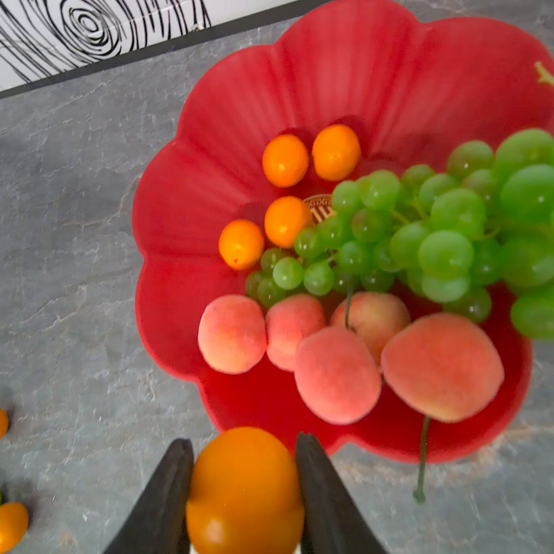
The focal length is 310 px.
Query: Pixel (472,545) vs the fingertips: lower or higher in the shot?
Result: lower
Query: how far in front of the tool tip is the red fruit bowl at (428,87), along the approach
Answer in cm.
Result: 14.5
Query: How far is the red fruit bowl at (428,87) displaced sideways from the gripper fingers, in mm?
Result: 112 to the right
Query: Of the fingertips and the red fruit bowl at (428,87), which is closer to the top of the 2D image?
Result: the red fruit bowl at (428,87)
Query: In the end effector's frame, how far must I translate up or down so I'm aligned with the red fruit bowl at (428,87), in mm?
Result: 98 up
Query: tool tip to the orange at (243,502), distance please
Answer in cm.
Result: 2.2
